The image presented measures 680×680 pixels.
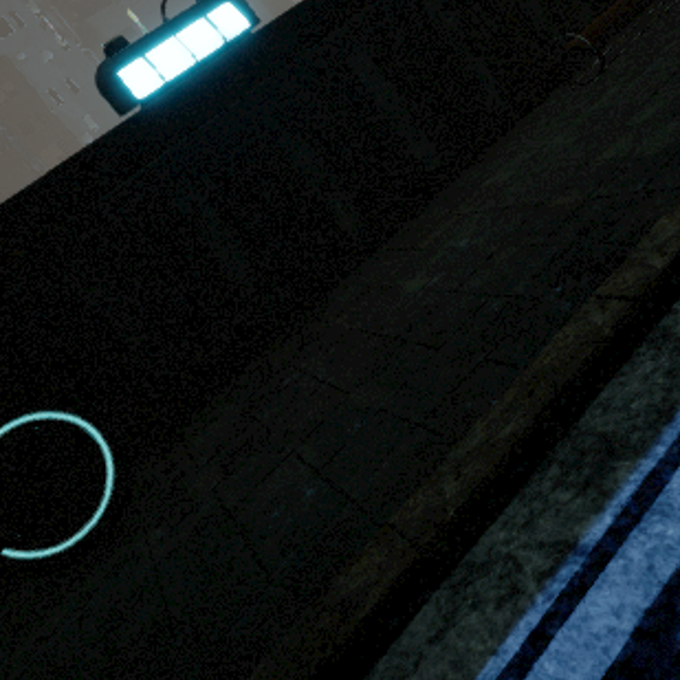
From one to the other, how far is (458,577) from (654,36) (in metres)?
5.29

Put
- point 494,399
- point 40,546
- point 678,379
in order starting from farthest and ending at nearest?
point 40,546 > point 494,399 > point 678,379

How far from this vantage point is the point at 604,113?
15.9ft

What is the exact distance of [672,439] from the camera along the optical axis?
2.06 metres

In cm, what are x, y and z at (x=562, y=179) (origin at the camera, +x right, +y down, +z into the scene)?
(144, -105, 434)

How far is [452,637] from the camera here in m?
2.11

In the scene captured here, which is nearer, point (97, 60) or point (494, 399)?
point (494, 399)

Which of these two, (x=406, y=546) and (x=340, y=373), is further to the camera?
(x=340, y=373)

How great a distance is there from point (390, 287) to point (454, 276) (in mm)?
725

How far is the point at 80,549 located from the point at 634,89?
476 centimetres

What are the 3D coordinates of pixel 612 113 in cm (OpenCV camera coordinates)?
(197, -163, 471)

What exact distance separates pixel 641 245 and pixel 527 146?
274 cm

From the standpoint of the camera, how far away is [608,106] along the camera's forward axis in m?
4.90

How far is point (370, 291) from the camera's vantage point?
16.8ft

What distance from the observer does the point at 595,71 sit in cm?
596

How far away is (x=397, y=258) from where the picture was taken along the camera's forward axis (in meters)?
5.33

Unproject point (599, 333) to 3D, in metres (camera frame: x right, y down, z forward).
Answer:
(1.02, -0.03, 2.69)

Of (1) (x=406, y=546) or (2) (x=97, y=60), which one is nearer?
(1) (x=406, y=546)

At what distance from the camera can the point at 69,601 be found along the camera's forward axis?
424 cm

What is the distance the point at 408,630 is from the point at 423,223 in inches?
151

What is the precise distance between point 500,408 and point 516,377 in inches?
7.9

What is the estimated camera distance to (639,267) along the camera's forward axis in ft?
9.38

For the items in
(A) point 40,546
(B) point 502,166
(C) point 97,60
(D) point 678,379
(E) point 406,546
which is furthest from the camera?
(C) point 97,60
